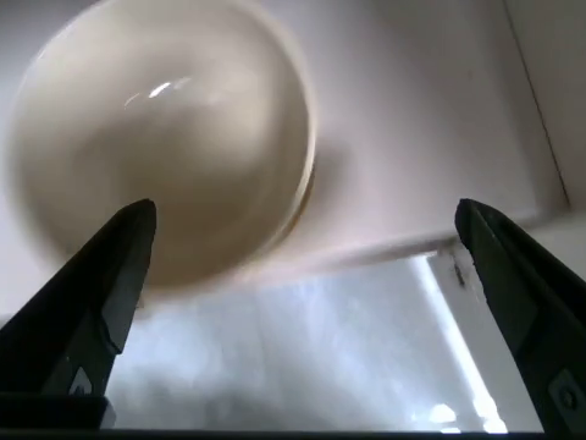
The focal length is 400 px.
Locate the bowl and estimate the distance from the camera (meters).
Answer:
(165,139), 0.228 meters

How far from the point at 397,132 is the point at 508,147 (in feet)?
0.196

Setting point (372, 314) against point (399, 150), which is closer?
point (399, 150)

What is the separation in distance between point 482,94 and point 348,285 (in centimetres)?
45.7

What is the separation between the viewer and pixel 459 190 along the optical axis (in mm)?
221

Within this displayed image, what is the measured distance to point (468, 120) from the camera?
0.220 m

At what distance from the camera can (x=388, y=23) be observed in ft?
0.737

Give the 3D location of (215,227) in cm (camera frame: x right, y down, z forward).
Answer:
(-4.4, 0.5, 22.4)

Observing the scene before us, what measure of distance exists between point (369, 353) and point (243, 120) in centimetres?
49.6

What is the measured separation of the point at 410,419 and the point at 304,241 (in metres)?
0.498

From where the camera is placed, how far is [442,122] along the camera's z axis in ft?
0.724

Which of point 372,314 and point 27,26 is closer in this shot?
point 27,26

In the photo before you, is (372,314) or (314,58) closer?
(314,58)

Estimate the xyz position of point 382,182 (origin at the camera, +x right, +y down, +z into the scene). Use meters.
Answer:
(0.049, -0.020, 0.223)

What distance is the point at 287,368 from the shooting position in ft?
2.069

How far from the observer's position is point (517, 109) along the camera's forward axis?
218mm

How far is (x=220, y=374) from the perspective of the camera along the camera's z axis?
64.0 cm

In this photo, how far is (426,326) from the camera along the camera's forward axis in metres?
0.616
